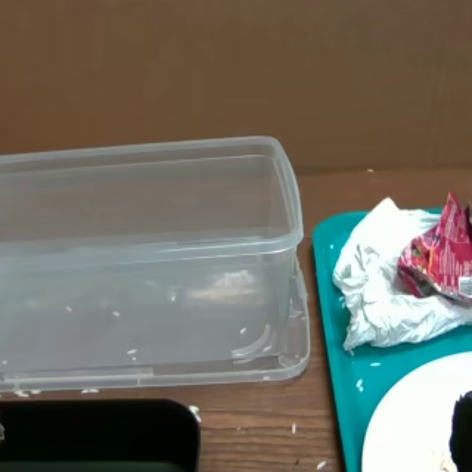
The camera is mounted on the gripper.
sideways and up-down fingertip shift to the black tray near <87, 452> - left: 8 centimeters, down: 16 centimeters
end effector to the black tray near <87, 452> axial - 12 centimeters
